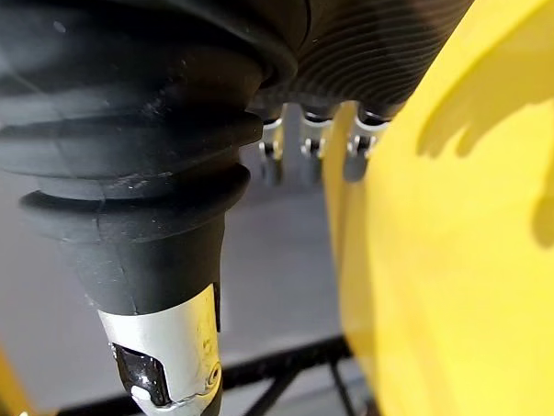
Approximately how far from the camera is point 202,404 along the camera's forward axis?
0.104m

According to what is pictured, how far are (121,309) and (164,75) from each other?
64 millimetres

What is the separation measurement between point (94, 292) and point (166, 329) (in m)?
0.024

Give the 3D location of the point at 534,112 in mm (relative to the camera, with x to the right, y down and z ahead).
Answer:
(105, -39, 114)

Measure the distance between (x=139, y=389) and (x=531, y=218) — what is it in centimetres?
17.5

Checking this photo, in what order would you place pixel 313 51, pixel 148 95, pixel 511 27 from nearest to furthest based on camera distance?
1. pixel 148 95
2. pixel 313 51
3. pixel 511 27

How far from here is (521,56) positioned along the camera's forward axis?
0.115m

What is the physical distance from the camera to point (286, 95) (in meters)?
0.089

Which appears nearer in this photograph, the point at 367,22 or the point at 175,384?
the point at 367,22

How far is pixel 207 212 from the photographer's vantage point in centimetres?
6.7

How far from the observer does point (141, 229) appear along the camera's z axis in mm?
60

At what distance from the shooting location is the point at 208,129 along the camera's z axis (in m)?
0.057

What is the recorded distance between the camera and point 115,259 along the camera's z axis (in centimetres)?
6.9

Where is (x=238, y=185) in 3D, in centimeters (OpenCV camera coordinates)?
(-1.0, -0.6, 7.3)

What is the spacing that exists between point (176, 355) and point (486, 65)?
180 millimetres

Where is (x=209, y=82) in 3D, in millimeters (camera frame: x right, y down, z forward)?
(-13, -24, 55)

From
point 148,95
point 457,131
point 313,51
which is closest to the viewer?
point 148,95

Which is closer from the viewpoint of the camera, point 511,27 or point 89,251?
point 89,251

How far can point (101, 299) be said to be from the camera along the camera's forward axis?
0.252 ft

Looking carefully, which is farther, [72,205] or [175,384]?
[175,384]

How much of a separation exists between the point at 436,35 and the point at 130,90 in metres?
0.076

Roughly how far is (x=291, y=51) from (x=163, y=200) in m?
0.044

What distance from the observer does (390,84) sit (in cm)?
9.0
